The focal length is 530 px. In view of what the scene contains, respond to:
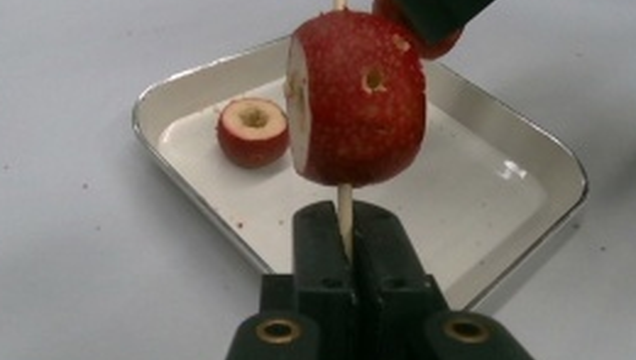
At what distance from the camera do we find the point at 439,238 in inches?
8.27

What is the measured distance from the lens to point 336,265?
0.081 m

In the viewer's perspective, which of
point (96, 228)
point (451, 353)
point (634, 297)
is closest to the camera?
point (451, 353)

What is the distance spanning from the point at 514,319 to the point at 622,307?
0.154ft

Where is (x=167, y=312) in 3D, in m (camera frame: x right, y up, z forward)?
(-0.049, -0.043, 0.169)

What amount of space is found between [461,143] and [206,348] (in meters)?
0.155

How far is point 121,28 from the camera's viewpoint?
28.0 cm

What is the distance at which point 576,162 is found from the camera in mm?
233

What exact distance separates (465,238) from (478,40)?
170mm

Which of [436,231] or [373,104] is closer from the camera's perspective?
[373,104]

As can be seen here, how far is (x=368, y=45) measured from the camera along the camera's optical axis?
0.076 m

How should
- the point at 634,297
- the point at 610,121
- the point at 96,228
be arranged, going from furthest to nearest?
the point at 610,121
the point at 634,297
the point at 96,228

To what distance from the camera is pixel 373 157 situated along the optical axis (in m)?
0.079

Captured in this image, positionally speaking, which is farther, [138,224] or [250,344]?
[138,224]

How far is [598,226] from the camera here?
9.31 inches

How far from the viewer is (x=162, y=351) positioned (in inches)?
6.27

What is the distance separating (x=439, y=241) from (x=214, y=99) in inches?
4.61

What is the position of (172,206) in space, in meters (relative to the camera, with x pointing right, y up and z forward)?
(-0.056, -0.010, 0.200)

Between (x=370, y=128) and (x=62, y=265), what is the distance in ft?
0.461

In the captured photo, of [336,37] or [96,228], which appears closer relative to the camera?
[336,37]

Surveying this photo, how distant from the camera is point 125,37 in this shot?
0.899ft

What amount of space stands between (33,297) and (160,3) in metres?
0.196

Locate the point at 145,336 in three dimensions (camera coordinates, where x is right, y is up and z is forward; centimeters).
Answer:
(-5.4, -4.9, 16.2)
